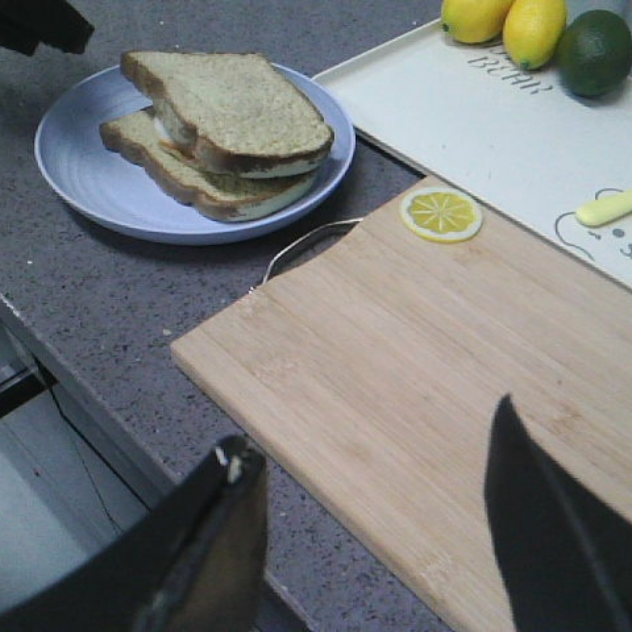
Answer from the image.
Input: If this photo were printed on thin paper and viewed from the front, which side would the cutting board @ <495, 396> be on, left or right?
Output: Right.
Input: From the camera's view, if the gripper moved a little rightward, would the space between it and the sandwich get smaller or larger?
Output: Larger.
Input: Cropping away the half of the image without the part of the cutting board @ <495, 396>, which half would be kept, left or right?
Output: Right.
